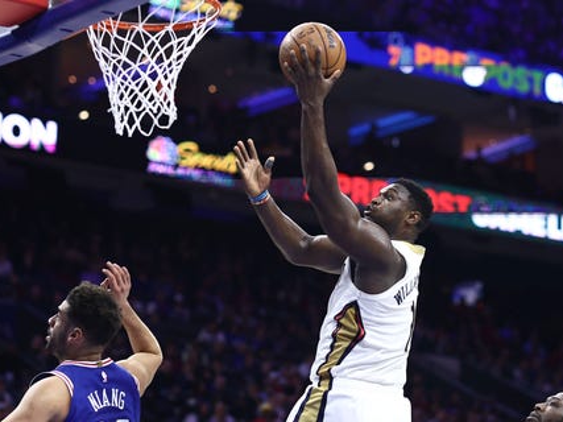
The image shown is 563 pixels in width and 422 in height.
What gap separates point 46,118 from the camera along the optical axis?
1664 centimetres

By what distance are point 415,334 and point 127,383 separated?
17432 mm

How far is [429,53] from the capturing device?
66.9ft

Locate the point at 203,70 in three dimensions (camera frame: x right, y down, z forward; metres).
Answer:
(-1.43, -2.58, 22.01)

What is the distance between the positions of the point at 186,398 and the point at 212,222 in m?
8.99

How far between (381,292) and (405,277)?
0.34 ft

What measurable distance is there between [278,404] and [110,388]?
35.9 feet

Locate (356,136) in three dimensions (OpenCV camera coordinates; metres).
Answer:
(1.57, -1.56, 25.15)

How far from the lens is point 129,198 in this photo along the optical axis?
831 inches

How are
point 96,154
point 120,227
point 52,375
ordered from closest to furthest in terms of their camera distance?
point 52,375, point 96,154, point 120,227

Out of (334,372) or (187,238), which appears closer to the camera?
(334,372)

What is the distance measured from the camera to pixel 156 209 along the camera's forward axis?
21863 mm

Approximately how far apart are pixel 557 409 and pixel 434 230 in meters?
18.5

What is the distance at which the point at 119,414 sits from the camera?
3.88 meters

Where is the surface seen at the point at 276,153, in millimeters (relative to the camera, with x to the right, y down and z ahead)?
(-88, -951, 19944)

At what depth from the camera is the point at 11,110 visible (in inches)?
631

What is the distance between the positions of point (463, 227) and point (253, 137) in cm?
402

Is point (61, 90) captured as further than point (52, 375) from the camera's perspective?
Yes

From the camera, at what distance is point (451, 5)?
21.5 metres

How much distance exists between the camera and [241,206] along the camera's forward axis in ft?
70.4

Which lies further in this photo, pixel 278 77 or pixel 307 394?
pixel 278 77

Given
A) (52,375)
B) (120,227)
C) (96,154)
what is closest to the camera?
(52,375)

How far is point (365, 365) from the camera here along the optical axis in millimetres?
4194
